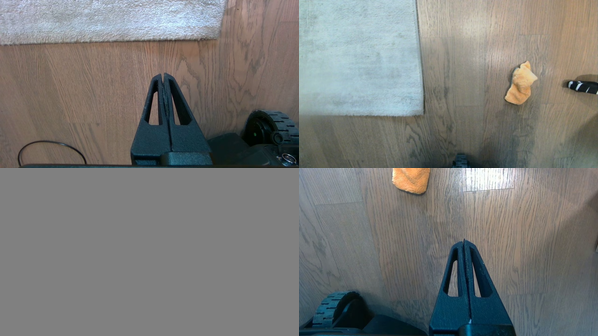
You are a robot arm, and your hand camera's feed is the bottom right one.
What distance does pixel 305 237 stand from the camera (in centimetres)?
43.7

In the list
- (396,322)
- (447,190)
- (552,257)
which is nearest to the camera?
(447,190)

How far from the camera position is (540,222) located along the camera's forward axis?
418 mm

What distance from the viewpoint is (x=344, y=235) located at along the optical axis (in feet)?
1.421

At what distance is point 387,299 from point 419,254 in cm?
19.3

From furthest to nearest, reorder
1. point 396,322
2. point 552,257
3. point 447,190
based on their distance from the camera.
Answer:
point 396,322 > point 552,257 > point 447,190

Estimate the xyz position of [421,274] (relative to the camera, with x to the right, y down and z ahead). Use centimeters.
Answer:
(-8.4, 6.6, 47.0)

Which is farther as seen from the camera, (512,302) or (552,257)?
(512,302)

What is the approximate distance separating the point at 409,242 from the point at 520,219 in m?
0.306

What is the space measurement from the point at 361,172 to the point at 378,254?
0.690 ft

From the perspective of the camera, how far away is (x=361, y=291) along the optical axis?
497mm

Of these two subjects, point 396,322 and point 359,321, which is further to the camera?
point 396,322

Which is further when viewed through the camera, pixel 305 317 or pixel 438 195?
pixel 305 317

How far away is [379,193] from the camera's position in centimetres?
39.3

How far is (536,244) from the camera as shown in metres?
0.439

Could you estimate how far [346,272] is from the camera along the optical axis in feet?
1.554

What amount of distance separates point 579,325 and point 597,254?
0.277 m

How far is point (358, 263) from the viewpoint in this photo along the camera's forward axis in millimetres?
463

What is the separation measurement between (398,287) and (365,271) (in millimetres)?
111

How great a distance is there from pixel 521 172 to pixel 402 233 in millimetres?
337

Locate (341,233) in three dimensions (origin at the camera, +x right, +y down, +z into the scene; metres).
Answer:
(-0.294, -0.052, 0.431)

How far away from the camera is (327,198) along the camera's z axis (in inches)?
15.70

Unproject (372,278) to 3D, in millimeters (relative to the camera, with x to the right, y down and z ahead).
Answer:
(-233, 80, 479)
